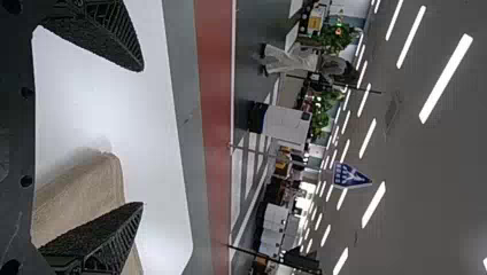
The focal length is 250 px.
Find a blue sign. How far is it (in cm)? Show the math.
Pixel: (349, 179)
Edges: (333, 175), (365, 175)
Size in pixels = 365 - 333 = 32 px
True size ≈ 40.7 cm
Depth = focal length · true size / size in pixels = 250 · 40.7 / 32 = 318.0 cm
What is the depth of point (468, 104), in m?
2.79
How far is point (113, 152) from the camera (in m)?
0.41
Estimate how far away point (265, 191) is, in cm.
925.4
